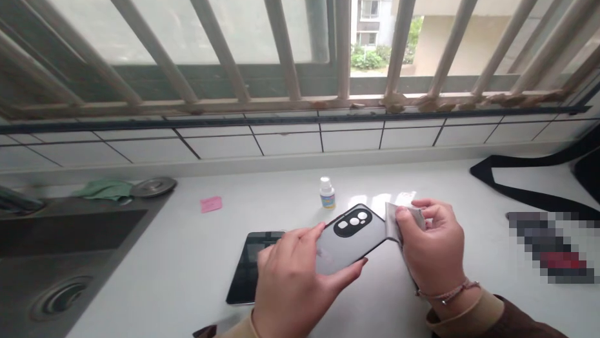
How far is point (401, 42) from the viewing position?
0.35 meters

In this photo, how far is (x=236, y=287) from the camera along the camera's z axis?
0.32m

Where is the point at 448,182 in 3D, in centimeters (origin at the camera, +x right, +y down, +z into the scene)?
(39.2, 4.6, 47.4)

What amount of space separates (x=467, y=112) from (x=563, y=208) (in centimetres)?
34.6

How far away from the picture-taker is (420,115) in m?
0.44

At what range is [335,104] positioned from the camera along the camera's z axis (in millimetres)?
444

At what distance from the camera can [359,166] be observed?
1.720 ft

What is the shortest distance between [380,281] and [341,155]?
0.38 m

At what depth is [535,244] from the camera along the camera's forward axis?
0.929 feet

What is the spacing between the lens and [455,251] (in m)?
0.20

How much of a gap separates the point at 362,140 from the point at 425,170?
20.5 centimetres

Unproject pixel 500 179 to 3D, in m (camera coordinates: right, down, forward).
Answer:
(0.468, 0.029, 0.392)

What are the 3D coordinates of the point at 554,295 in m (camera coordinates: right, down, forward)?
(0.392, 0.263, 0.218)

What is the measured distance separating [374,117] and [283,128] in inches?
8.08

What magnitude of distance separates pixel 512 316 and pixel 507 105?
536 mm

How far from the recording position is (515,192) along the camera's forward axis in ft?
1.22

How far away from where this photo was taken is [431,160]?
498 mm

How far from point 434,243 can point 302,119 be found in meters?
0.40
